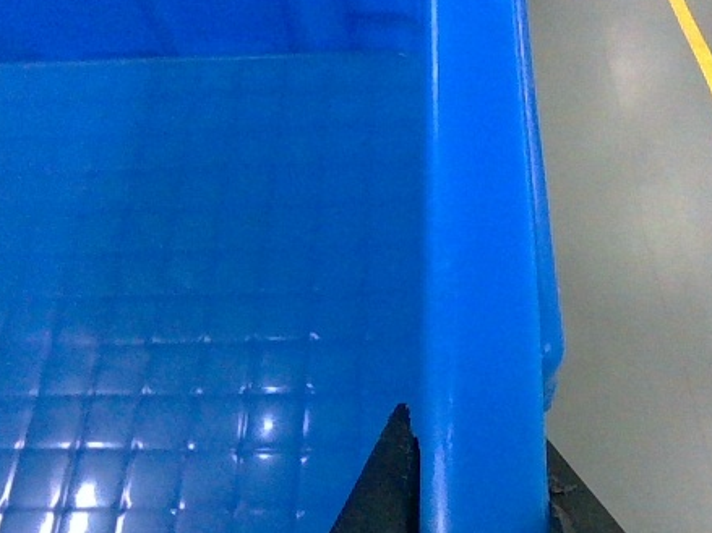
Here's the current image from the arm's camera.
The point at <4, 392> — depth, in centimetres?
Around 26.8 centimetres.

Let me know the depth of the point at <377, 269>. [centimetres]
Around 27.4 centimetres.

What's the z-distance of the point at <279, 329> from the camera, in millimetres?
Around 263 millimetres.

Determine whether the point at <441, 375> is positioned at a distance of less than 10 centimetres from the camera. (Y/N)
Y.

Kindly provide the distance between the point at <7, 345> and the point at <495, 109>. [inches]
Around 9.8 inches.

